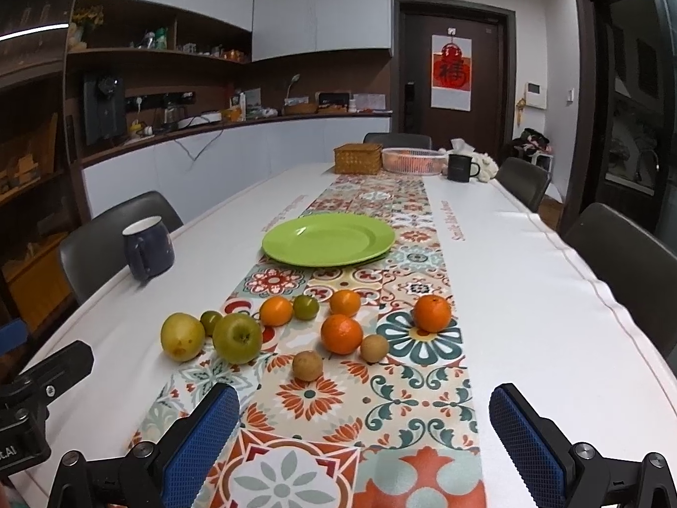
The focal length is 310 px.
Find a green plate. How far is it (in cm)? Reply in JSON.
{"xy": [325, 238], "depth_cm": 51.1}
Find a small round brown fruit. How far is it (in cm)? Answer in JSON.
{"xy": [306, 365], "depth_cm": 24.6}
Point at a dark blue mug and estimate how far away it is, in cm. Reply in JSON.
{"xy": [147, 240], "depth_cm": 38.5}
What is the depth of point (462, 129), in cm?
214.4
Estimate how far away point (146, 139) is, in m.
0.874
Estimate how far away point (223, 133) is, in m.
1.377
